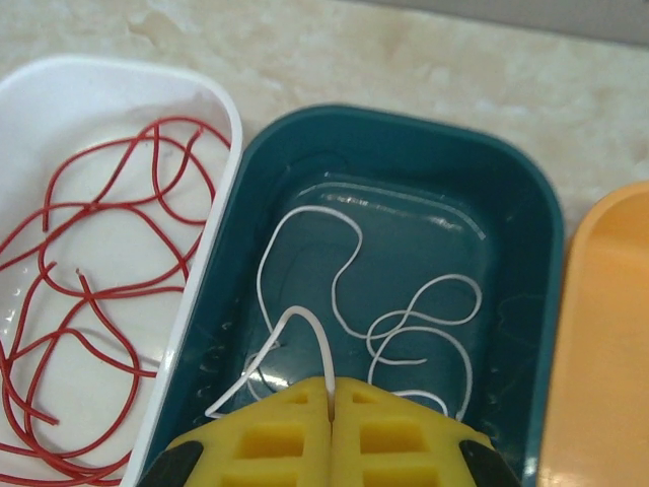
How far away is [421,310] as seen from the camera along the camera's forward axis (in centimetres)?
24.1

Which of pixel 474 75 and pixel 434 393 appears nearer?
pixel 434 393

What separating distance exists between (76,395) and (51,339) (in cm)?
4.1

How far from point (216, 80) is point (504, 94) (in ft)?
0.69

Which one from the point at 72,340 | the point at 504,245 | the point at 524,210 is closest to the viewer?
the point at 524,210

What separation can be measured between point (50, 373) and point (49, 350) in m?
0.01

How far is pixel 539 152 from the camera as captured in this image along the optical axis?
0.27 metres

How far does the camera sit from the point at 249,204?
0.721 feet

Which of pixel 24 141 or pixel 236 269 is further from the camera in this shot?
pixel 24 141

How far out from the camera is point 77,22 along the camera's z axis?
322 mm

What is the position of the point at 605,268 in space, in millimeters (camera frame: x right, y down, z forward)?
(172, 13, 241)

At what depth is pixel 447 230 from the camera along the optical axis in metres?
0.25

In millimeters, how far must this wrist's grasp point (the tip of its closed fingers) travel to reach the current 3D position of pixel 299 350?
150

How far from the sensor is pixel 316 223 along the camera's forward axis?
0.26 m

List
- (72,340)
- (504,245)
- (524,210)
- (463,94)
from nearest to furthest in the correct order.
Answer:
(524,210), (504,245), (72,340), (463,94)

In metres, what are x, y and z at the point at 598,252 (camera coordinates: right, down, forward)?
(0.167, 0.003, 0.241)

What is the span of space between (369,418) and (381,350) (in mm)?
167

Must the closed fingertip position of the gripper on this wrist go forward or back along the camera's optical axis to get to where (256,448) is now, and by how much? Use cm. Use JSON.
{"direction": "back", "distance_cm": 2.2}

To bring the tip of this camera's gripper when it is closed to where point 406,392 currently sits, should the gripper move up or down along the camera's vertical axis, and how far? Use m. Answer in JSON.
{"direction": "down", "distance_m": 0.048}

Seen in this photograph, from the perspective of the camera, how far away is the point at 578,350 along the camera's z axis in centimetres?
23.0

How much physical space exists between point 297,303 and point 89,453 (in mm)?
149

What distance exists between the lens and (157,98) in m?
0.25

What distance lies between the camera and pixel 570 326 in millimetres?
177

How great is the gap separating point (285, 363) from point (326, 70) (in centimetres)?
21.0

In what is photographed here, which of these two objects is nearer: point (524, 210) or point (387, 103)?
point (524, 210)

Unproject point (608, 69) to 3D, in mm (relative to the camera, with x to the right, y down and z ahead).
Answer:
(202, -127, 281)

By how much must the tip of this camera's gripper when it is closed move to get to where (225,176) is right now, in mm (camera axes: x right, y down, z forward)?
(-50, -71, 107)
